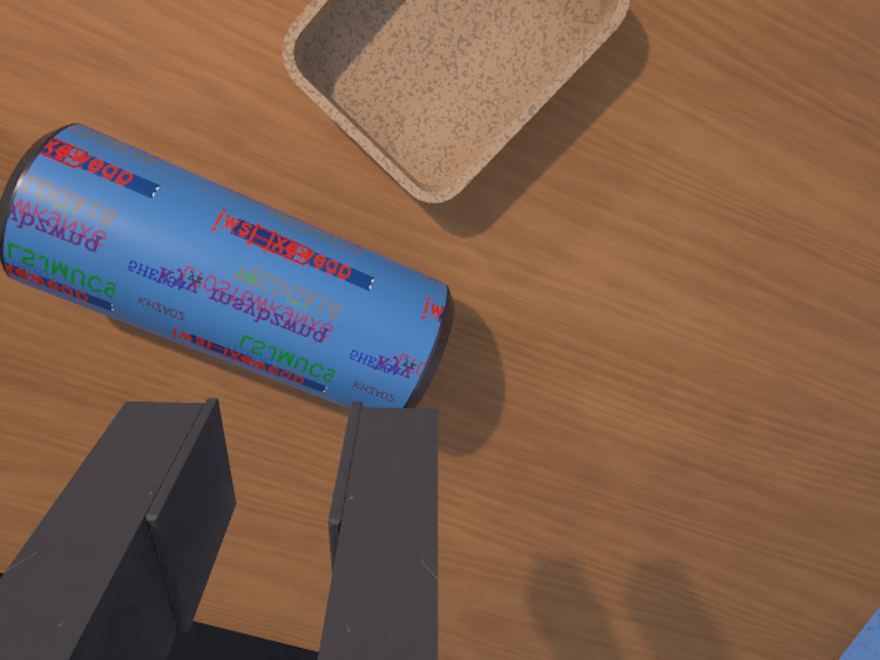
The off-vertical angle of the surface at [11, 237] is 80 degrees.
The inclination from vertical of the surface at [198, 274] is 77 degrees.
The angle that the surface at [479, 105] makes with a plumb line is 90 degrees.
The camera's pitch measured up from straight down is 21 degrees.
